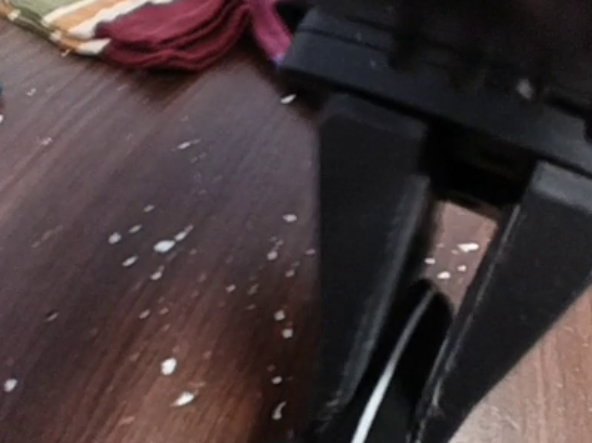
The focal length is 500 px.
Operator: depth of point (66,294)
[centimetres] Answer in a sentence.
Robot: The estimated depth of point (66,294) from the camera is 12.8 centimetres.
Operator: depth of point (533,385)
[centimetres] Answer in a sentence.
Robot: The estimated depth of point (533,385) from the camera is 14.4 centimetres.
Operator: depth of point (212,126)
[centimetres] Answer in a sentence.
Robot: The estimated depth of point (212,126) from the camera is 19.4 centimetres.
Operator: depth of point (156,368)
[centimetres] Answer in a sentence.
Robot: The estimated depth of point (156,368) from the camera is 12.0 centimetres.
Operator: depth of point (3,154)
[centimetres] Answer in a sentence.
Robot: The estimated depth of point (3,154) from the camera is 15.7 centimetres.
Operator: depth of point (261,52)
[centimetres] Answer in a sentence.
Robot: The estimated depth of point (261,52) from the camera is 24.8 centimetres.
